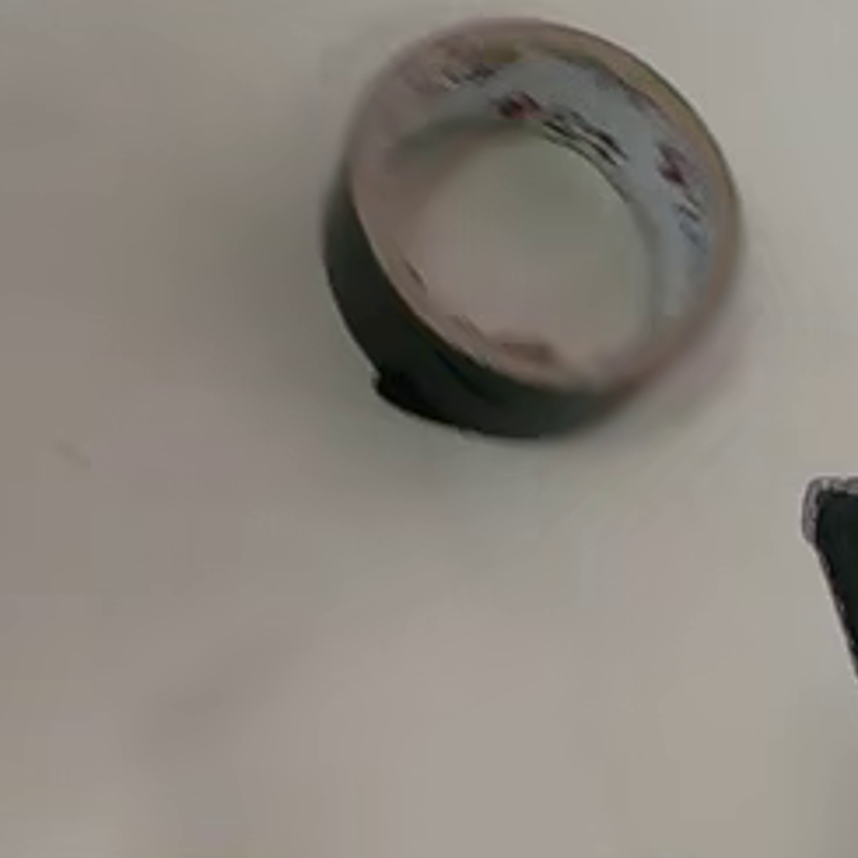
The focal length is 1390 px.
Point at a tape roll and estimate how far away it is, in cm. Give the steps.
Position in the image: (474, 82)
Edge pixels: (476, 432), (590, 35)
Apparent size = sqrt((590 - 476)**2 + (432 - 35)**2) = 413 px
Real size ~ 5.8 cm
Distance from the camera = focal length * real size / apparent size = 1390 * 5.8 / 413 = 19.5 cm
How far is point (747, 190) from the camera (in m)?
0.206
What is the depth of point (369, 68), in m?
0.202
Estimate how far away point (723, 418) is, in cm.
19.0
